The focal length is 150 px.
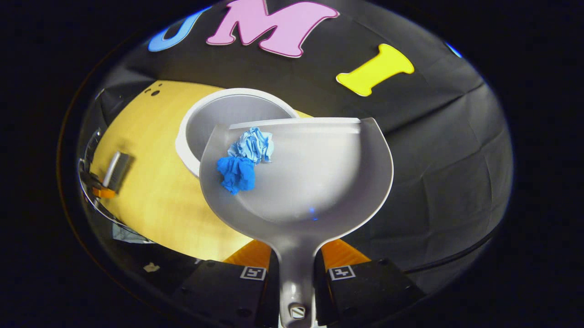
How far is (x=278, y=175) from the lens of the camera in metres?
0.163

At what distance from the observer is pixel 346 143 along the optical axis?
16.5 cm

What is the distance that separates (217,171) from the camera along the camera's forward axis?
15.4cm

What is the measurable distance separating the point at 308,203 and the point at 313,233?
0.132 feet

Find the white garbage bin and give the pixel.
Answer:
[219, 114]

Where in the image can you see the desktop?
[150, 182]

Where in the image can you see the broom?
[111, 173]

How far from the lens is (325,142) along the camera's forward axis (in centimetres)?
16.7

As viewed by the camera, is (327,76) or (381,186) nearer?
(381,186)

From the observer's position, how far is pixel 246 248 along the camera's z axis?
0.096 m

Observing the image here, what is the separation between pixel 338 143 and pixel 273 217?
0.121 metres

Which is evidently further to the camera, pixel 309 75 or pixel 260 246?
pixel 309 75

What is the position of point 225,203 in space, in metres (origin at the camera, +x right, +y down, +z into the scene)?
(-0.069, 0.042, 0.135)

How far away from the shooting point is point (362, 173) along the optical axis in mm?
153

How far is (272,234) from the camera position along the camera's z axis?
0.120m

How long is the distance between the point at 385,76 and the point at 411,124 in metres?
0.233

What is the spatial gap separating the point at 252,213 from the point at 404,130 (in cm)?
58.8

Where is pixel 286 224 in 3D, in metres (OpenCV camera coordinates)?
(-0.006, 0.067, 0.140)

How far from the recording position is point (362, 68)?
11.75 inches

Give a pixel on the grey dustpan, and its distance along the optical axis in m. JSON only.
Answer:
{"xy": [319, 182], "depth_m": 0.157}

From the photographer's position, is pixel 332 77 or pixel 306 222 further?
pixel 332 77
